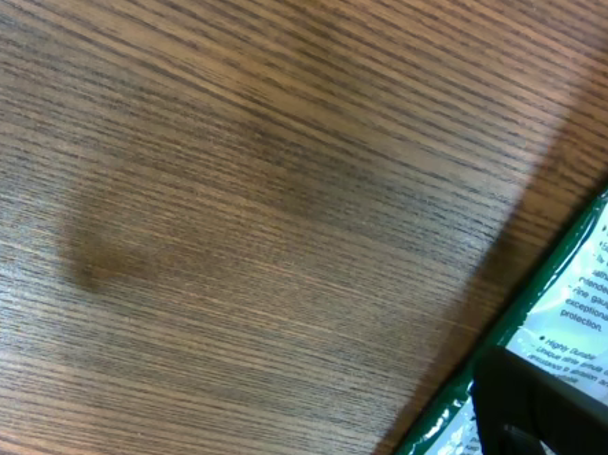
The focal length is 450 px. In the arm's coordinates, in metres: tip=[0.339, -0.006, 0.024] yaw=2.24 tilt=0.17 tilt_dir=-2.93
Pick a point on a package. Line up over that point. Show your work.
Package: pixel (589, 324)
Going straight down, the gripper lands at: (229, 295)
Error right in the image ≈ 0.113 m
Error up in the image ≈ -0.012 m
Image right, in the arm's axes = (cos(yaw), sin(yaw)) = (cos(2.24), sin(2.24)) = (-0.620, 0.784)
Image up, in the arm's axes = (-sin(yaw), cos(yaw)) = (-0.784, -0.620)
Move = error right × image right + error up × image up = 0.113 × (-0.620, 0.784) + (-0.012) × (-0.784, -0.620) = (-0.061, 0.096) m
New position = tip + move = (0.339, -0.006) + (-0.061, 0.096) = (0.278, 0.090) m
Length of the move = √((-0.061)² + 0.096²) = 0.114 m
Lined up to begin with (within 0.02 m)? 0.114 ≥ 0.02, so no
